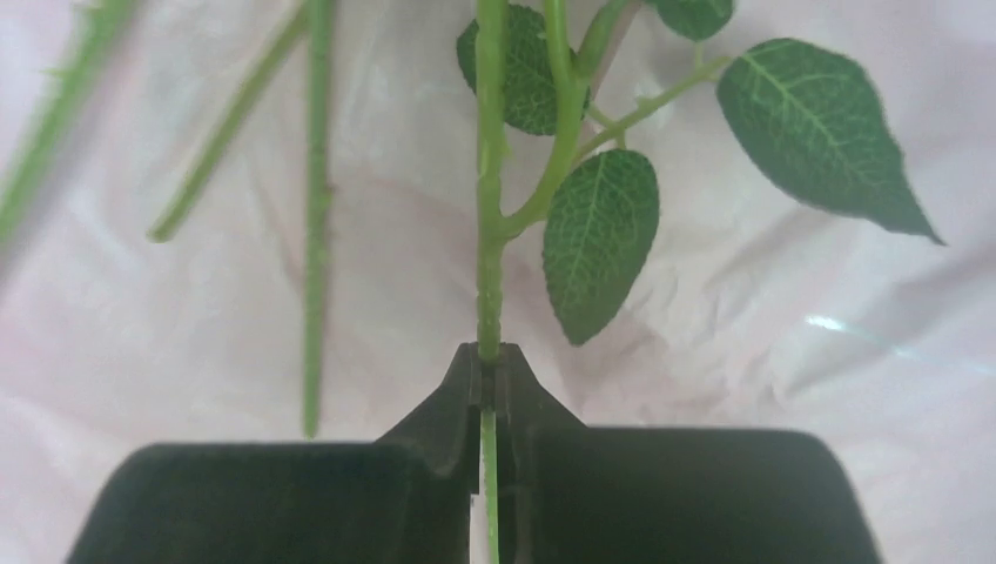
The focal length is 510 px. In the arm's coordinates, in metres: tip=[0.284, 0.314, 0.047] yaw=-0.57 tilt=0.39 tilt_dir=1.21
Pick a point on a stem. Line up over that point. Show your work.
Stem: at (250, 91)
Where the gripper would land: (497, 318)
Offset right in the picture ≈ -0.063 m
Offset up in the picture ≈ 0.070 m
Picture right, in the arm's axes = (cos(yaw), sin(yaw)) = (cos(-0.57), sin(-0.57)) = (0.842, -0.540)
Picture up, in the arm's axes = (-sin(yaw), cos(yaw)) = (0.540, 0.842)
Move = offset right × picture right + offset up × picture up = -0.063 × (0.842, -0.540) + 0.070 × (0.540, 0.842) = (-0.015, 0.093) m
Target = tip + move = (0.284, 0.314) + (-0.015, 0.093) = (0.269, 0.407) m
Length of the move = √((-0.015)² + 0.093²) = 0.094 m
Lined up before the move (within 0.02 m)? 0.094 ≥ 0.02, so no
